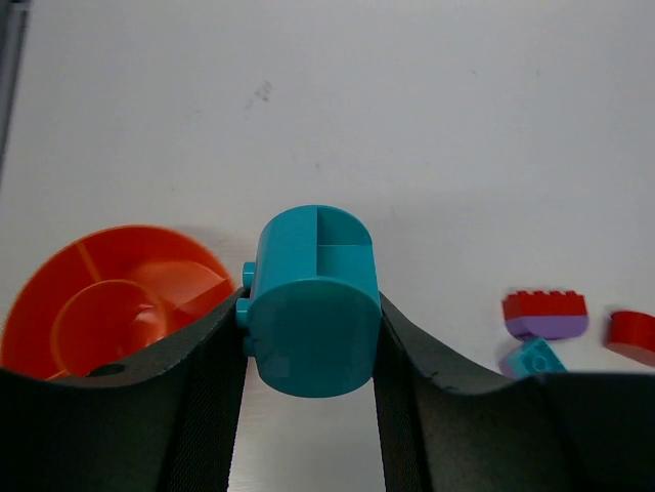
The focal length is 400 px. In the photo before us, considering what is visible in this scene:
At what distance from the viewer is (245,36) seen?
44.6 centimetres

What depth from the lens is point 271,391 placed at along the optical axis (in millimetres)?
337

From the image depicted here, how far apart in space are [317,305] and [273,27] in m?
0.439

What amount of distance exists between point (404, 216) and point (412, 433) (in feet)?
1.117

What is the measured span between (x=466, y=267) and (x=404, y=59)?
248mm

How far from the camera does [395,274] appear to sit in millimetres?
379

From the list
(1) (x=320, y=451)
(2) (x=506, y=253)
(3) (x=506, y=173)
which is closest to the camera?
(1) (x=320, y=451)

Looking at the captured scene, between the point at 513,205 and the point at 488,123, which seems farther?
the point at 488,123

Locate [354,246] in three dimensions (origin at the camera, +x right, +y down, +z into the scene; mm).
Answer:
(9, -1, 123)

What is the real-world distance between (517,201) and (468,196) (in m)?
0.053

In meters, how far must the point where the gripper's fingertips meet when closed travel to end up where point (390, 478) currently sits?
0.069

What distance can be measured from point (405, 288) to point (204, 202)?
208 millimetres

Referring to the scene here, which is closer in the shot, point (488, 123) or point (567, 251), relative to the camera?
point (567, 251)

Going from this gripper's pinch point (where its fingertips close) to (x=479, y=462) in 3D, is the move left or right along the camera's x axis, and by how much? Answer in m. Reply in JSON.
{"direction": "right", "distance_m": 0.025}

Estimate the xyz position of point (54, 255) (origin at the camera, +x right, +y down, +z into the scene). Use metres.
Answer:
(-0.174, 0.005, 0.254)

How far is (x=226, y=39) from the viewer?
0.442 metres

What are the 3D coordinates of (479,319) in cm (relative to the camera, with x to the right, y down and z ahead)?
(14.4, 6.6, 37.4)

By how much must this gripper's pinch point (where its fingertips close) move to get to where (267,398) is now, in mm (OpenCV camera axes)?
(-43, 108, 186)

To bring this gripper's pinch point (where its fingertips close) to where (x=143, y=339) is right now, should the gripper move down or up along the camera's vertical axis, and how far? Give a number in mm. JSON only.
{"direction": "down", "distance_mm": 49}

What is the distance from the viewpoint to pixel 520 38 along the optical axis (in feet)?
1.589

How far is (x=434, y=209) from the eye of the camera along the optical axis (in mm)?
404

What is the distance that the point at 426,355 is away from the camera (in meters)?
0.086

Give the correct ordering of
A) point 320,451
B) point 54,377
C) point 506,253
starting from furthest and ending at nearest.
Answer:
1. point 506,253
2. point 320,451
3. point 54,377

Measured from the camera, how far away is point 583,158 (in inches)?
17.35

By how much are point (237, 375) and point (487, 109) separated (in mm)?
434

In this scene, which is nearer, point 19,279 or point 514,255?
point 19,279

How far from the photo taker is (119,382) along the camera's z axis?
0.209 ft
